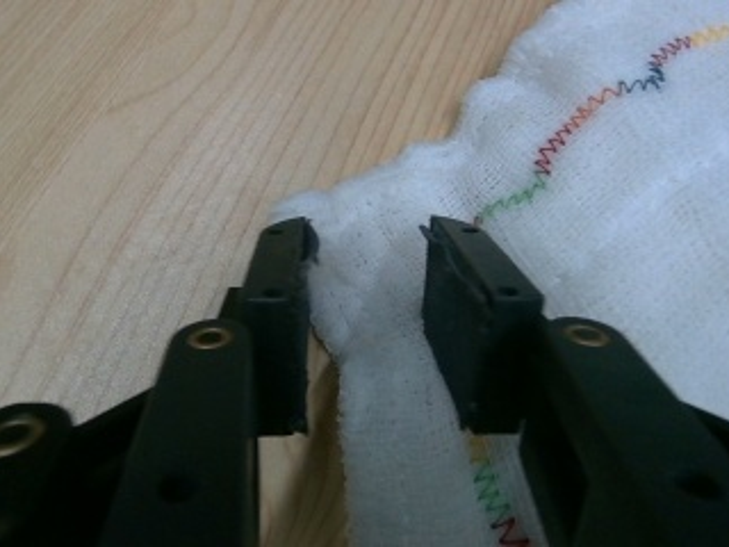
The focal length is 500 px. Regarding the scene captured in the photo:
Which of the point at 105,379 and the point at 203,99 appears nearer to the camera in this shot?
the point at 105,379

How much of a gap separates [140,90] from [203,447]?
0.105 metres

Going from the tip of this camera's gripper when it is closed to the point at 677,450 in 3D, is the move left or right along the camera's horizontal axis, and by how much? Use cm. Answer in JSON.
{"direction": "right", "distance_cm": 3.5}

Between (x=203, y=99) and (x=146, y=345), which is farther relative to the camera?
(x=203, y=99)

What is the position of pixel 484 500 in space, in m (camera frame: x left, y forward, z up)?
(-0.021, 0.087, -0.040)

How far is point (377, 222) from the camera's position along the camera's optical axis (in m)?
0.103

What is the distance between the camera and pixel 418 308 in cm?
9.9

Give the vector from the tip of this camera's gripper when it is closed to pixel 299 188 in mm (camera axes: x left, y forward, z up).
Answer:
(14, 12, 16)

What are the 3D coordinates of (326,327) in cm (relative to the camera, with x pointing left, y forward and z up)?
(0.8, 9.7, -1.1)

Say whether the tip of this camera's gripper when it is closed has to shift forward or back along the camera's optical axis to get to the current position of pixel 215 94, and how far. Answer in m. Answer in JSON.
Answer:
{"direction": "forward", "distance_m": 0.018}

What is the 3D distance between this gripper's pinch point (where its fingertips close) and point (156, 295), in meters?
0.046

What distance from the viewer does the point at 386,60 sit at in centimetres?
13.4

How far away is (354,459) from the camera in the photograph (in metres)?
0.090

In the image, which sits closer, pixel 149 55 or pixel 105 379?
pixel 105 379

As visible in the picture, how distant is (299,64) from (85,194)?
0.210 ft

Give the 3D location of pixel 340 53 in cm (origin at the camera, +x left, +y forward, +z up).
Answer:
(0.7, 13.3, 5.9)

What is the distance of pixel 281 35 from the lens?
134 mm

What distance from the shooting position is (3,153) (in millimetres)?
116

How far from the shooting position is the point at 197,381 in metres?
0.062

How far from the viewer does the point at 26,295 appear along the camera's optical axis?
4.16 inches

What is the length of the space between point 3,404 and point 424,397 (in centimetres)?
8.7

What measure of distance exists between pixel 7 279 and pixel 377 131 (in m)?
0.094

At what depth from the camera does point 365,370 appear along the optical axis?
0.312 ft

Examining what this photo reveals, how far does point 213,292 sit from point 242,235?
0.015 meters

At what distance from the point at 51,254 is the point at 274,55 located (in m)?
0.075
